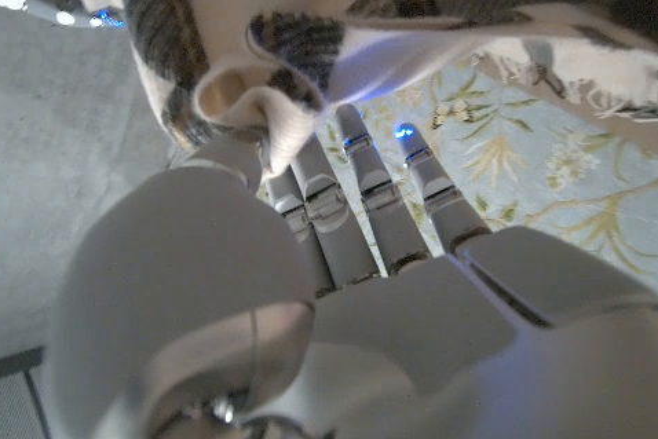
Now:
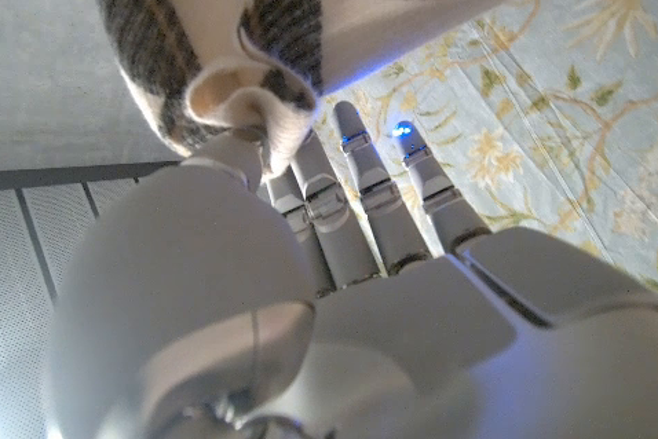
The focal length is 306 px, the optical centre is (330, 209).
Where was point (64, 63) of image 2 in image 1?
[17, 252]
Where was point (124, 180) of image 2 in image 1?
hidden
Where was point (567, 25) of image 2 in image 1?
[464, 165]
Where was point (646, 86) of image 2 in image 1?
[534, 202]
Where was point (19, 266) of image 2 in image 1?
out of view
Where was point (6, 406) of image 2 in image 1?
out of view
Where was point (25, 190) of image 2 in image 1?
out of view
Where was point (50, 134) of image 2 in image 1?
out of view
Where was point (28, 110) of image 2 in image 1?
out of view
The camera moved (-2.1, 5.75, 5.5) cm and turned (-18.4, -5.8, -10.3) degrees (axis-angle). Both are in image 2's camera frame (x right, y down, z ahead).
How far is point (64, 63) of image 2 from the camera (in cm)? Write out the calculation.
Match in image 1: (17, 252)
Lens distortion: small, but non-square pixels can throw off triangulation
Depth by eye ≈ 100.9 cm
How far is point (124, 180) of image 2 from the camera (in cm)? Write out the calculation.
Match in image 1: hidden, so can't triangulate
Depth by eye ≈ 145.5 cm
